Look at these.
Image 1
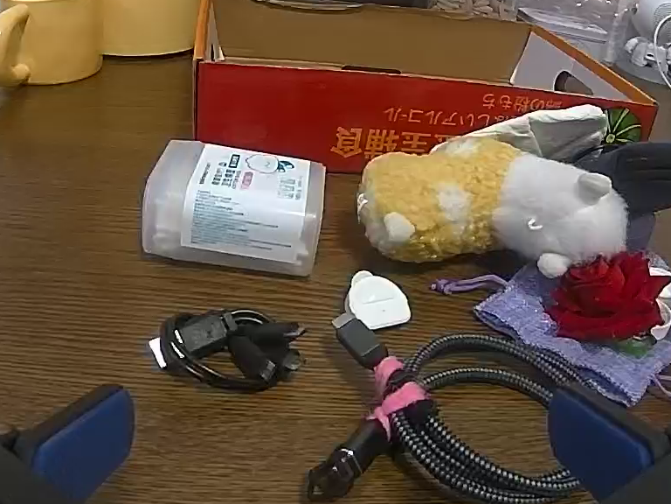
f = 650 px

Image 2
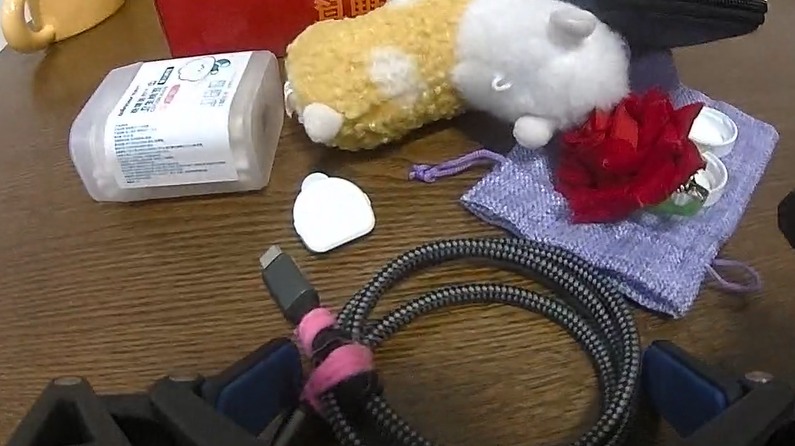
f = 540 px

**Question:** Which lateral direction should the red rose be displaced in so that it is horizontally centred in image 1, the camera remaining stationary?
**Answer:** left

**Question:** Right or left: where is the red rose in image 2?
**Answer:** right

